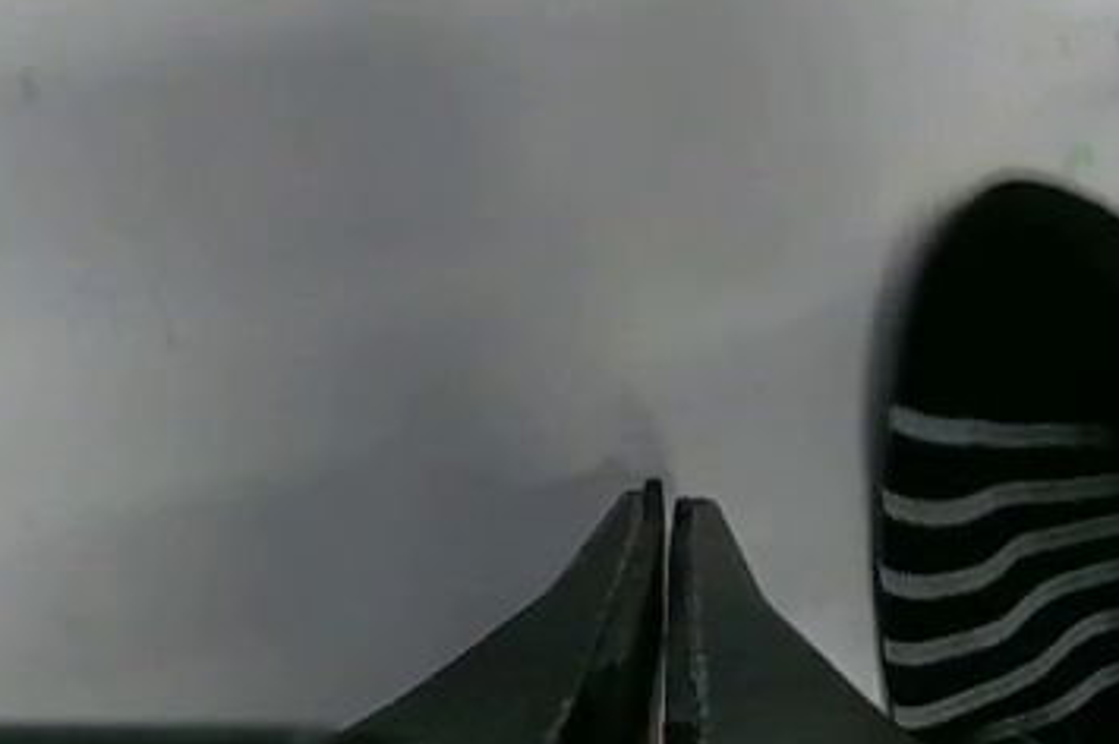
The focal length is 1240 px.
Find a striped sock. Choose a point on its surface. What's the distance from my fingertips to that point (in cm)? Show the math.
Where the fingertips would meet: at (668, 523), depth ~ 14.9 cm
Striped sock: at (1060, 386), depth ~ 19.5 cm
Ahead = object depth - fingertip depth = 19.5 - 14.9 = 4.6 cm
Right of the fingertips ~ 6.0 cm
Down from the fingertips ~ -1.6 cm
Distance = sqrt(ahead**2 + right**2 + down**2) = sqrt(4.6**2 + 6.0**2 + (-1.6)**2) = 7.7 cm
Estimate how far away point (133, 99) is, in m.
0.12
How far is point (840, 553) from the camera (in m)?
0.18
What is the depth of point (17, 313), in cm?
11.9
